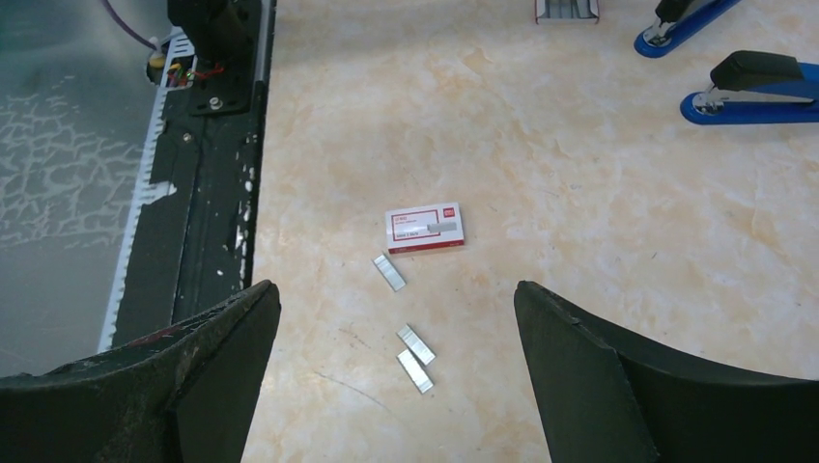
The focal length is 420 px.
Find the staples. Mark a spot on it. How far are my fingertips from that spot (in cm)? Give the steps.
Where the fingertips would meet: pixel (398, 292), depth: about 14.9 cm
Staples: pixel (389, 273), depth: about 37.5 cm
Forward = object depth - fingertip depth = 37.5 - 14.9 = 22.6 cm
Right of the fingertips: about -1.4 cm
Down from the fingertips: about 1.5 cm
Total distance = sqrt(forward^2 + right^2 + down^2) = sqrt(22.6^2 + (-1.4)^2 + 1.5^2) = 22.7 cm
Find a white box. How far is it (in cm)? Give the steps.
Location: (426, 229)
Edge pixels: (386, 232), (461, 222)
Size in pixels = sqrt((461 - 386)^2 + (232 - 222)^2) = 76 px
Real size: about 6.9 cm
Depth = focal length * real size / size in pixels = 420 * 6.9 / 76 = 38.1 cm
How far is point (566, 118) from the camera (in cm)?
42.9
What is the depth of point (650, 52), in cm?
45.0
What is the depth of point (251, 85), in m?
0.483
